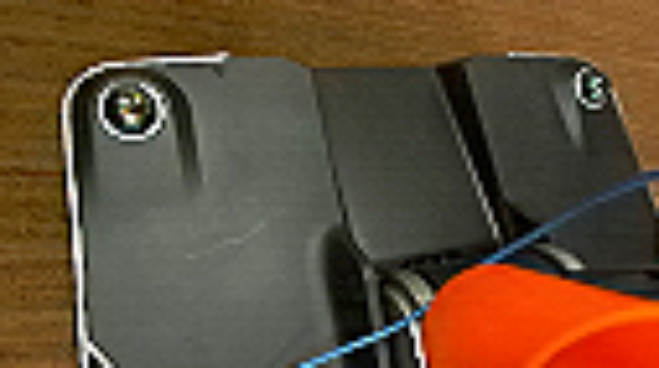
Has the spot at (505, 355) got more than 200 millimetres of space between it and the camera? No
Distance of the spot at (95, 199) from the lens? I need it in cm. About 40.5 centimetres
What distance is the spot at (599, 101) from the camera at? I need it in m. About 0.590 metres
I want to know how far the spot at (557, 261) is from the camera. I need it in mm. About 399 millimetres
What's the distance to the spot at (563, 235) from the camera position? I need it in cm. About 52.0 centimetres
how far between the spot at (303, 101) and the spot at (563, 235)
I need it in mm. About 329 millimetres
